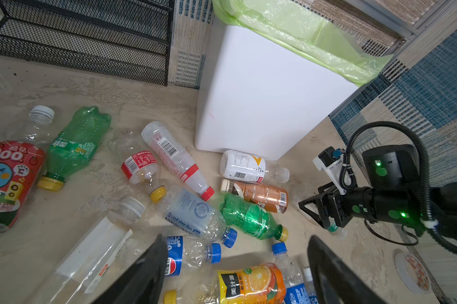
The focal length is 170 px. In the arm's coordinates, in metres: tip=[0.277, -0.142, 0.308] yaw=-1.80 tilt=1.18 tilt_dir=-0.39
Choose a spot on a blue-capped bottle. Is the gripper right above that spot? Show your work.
Blue-capped bottle: at (187, 255)
Spot straight below the gripper: (177, 279)
Gap right in the image ~ 0.003 m
Gap up in the image ~ 0.027 m
Image right, in the arm's axes = (cos(yaw), sin(yaw)) = (cos(-1.80), sin(-1.80)) = (-0.227, -0.974)
Image up, in the arm's axes = (-sin(yaw), cos(yaw)) = (0.974, -0.227)
Move = gap right * image right + gap up * image up = 0.003 * (-0.227, -0.974) + 0.027 * (0.974, -0.227) = (0.026, -0.009) m
Target = tip + move = (0.277, -0.142) + (0.026, -0.009) = (0.303, -0.151) m
Distance to move = sqrt(0.026**2 + (-0.009)**2) = 0.028 m
Lined up (within 0.02 m)? 0.028 >= 0.02, so no
